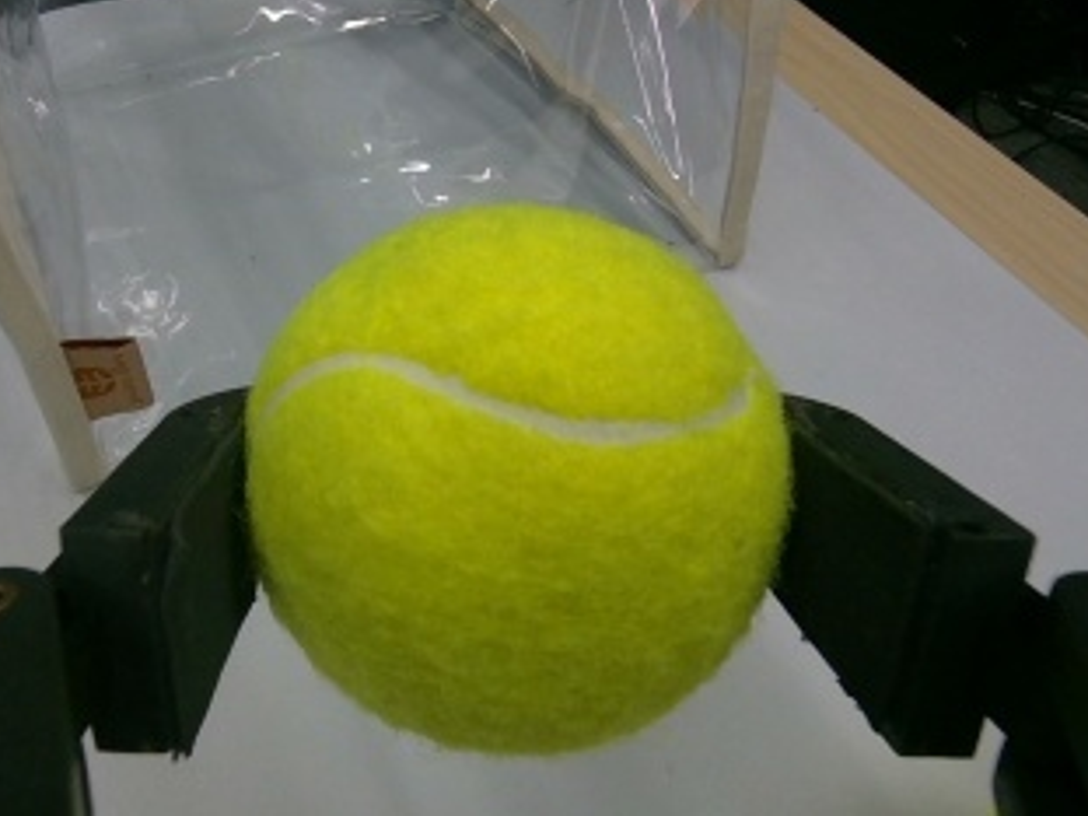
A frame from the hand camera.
<question>After a horizontal mirror of the image, is the ball at [512, 478] found to the left or right of the small brown tag at [106, 376]? Return JSON.</question>
<answer>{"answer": "left"}</answer>
<question>Turn the photo upside down with a half-turn. Is the ball at [512, 478] then to the right or left of the small brown tag at [106, 376]? Return JSON.</question>
<answer>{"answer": "left"}</answer>
<question>Would a camera move just long enough to touch the ball at [512, 478] be too short to touch the small brown tag at [106, 376]? Return JSON.</question>
<answer>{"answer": "yes"}</answer>
<question>Suppose you skip the ball at [512, 478] except when it is farther from the camera than the small brown tag at [106, 376]. Do you skip the ball at [512, 478]? Return JSON.</question>
<answer>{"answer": "yes"}</answer>
